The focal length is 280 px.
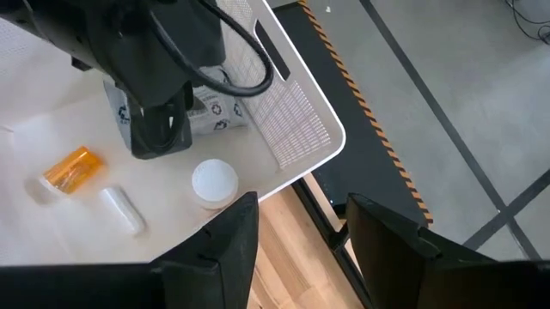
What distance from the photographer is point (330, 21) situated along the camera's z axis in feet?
6.013

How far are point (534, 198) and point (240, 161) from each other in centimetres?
225.1

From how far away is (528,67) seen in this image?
2.152 metres

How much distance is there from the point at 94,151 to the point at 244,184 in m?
0.235

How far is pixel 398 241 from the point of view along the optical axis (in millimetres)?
68

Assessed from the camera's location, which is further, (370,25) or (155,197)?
(370,25)

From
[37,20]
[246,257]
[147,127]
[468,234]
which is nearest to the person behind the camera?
[246,257]

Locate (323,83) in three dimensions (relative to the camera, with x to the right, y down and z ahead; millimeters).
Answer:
(264, -436, 1683)

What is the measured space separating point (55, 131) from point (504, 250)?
2216 mm

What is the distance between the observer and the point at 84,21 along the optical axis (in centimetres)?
13.6

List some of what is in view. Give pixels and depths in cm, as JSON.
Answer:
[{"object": "white tube", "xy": [120, 209], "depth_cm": 40.9}]

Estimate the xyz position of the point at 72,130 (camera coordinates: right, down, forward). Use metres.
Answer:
(-0.319, -0.040, 0.424)

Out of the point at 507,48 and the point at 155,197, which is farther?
the point at 507,48

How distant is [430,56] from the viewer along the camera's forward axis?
1952mm

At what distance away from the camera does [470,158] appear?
5.921 feet

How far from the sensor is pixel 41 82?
14.55 inches

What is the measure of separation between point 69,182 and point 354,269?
461mm

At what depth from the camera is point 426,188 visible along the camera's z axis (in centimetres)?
168.0
